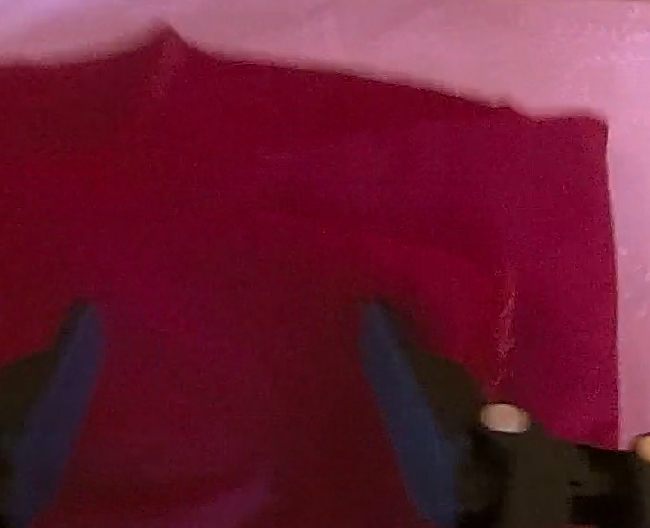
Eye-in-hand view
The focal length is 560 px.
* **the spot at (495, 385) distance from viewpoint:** 0.139 m.
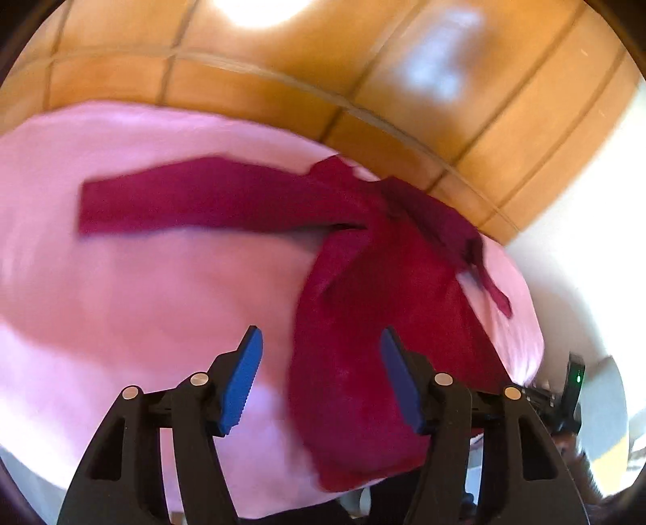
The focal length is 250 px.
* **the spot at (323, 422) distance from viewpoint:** 0.174 m.
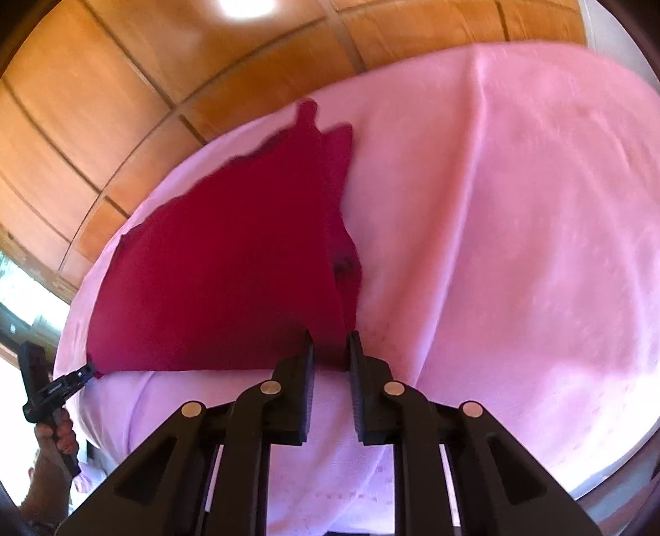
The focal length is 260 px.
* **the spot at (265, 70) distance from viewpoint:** 0.377 m.
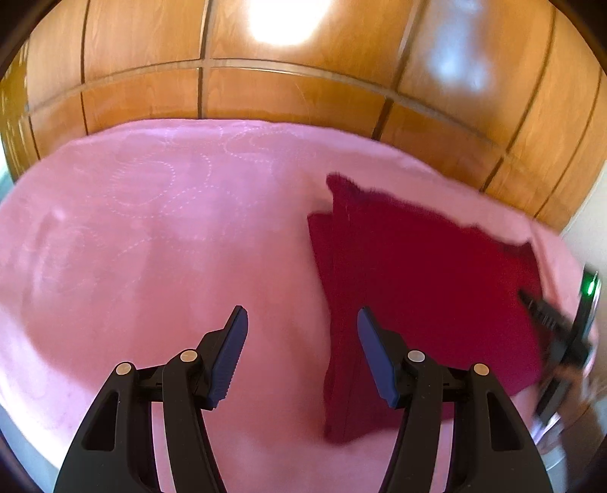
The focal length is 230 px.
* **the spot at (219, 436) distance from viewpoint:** 0.103 m.
